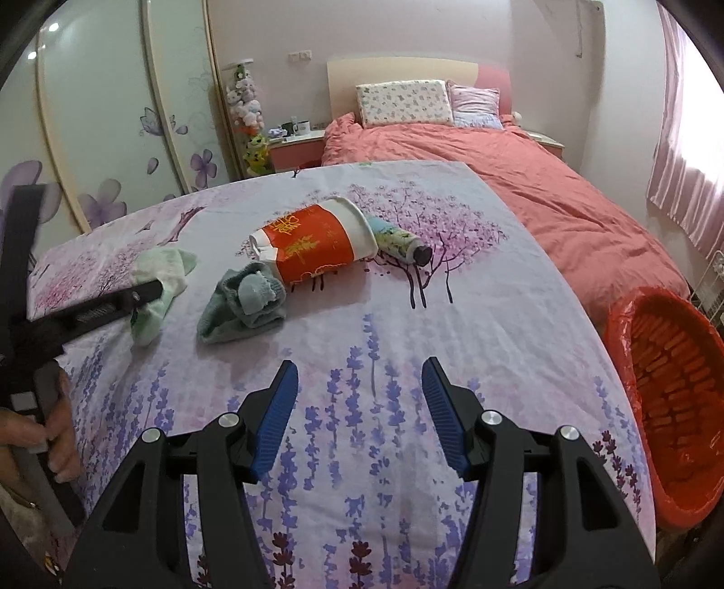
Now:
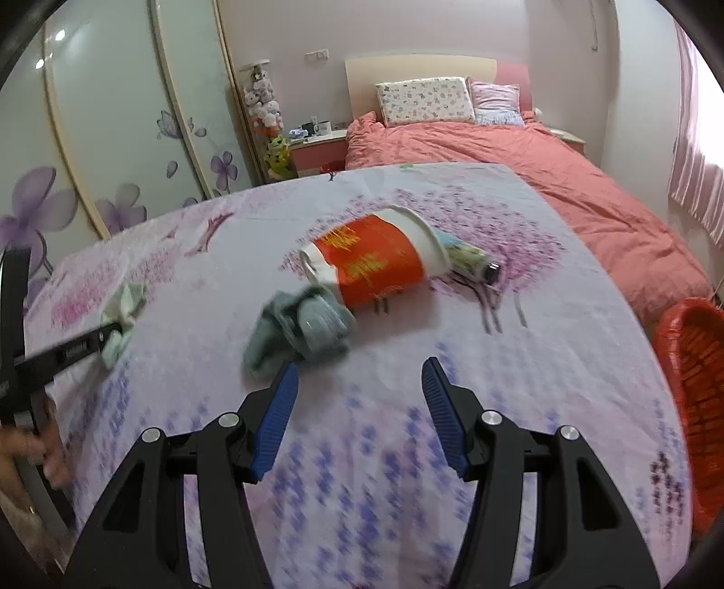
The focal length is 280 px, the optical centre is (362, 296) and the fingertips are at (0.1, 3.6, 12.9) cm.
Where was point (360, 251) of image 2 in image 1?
[299, 234]
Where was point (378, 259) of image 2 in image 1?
[312, 241]
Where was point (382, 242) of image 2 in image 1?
[318, 226]
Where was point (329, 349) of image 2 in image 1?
[263, 316]
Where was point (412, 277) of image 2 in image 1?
[343, 257]
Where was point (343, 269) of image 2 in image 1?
[284, 250]
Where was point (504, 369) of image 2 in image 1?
[425, 340]
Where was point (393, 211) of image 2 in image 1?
[334, 201]
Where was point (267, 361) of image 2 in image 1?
[215, 329]
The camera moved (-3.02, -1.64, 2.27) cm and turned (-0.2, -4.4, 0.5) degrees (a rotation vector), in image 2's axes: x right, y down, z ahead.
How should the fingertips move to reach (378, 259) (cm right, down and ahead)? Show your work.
Same point in image 1: (312, 241)
Lens distortion: small
With the camera's turn undone = (312, 241) rotated by (0.2, 4.4, -0.5) degrees = (333, 241)
Parallax in x = 333 - 378 = -45 px
Pixels from centre = 333 - 362 = -29 px
Depth = (focal length * move right - pixels from centre * move ahead) / parallax = (280 * (-3.02) - (-29) * 2.27) / (-45) = (-845.6 - (-65.83)) / (-45) = -779.77 / (-45) = 17.3 cm
Right of the camera = (x - centre x) * depth / focal length = (378 - 362) * 17.3 / 280 = 1.0 cm
Down from the camera = (y - centre y) * depth / focal length = (259 - 296) * 17.3 / 280 = -2.3 cm
From the fingertips = (right, down, depth) - fingertips = (1.0, -2.3, 17.3) - (0.1, 3.6, 12.9) = (0.9, -5.9, 4.4) cm
Between the fingers? no
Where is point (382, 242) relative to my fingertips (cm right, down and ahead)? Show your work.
Same point in image 1: (318, 226)
Lens distortion: small
With the camera's turn undone = (318, 226) rotated by (0.2, 4.4, -0.5) degrees = (339, 226)
Parallax in x = 339 - 382 = -43 px
Pixels from centre = 339 - 362 = -23 px
Depth = (focal length * move right - pixels from centre * move ahead) / parallax = (280 * (-3.02) - (-23) * 2.27) / (-43) = (-845.6 - (-52.21)) / (-43) = -793.39 / (-43) = 18.5 cm
Right of the camera = (x - centre x) * depth / focal length = (382 - 362) * 18.5 / 280 = 1.3 cm
Down from the camera = (y - centre y) * depth / focal length = (242 - 296) * 18.5 / 280 = -3.6 cm
From the fingertips = (right, down, depth) - fingertips = (1.3, -3.6, 18.5) - (0.1, 3.6, 12.9) = (1.2, -7.2, 5.6) cm
Between the fingers? no
